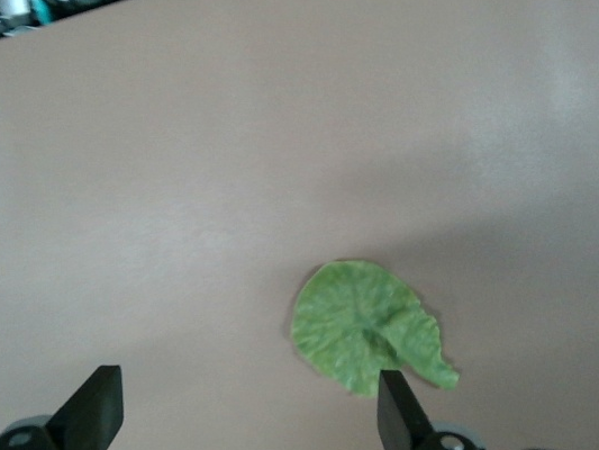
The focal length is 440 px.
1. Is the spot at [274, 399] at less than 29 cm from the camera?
no
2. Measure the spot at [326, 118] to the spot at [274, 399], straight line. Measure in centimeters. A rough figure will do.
approx. 25 cm
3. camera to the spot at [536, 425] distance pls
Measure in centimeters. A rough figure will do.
approx. 37 cm
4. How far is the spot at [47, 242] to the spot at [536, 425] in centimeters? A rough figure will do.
approx. 45 cm
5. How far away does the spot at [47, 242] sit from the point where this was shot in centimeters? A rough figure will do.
approx. 38 cm
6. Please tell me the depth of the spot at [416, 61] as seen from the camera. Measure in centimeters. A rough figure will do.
approx. 37 cm
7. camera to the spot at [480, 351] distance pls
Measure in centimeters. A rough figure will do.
approx. 37 cm
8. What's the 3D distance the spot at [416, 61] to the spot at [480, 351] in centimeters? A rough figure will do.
approx. 25 cm
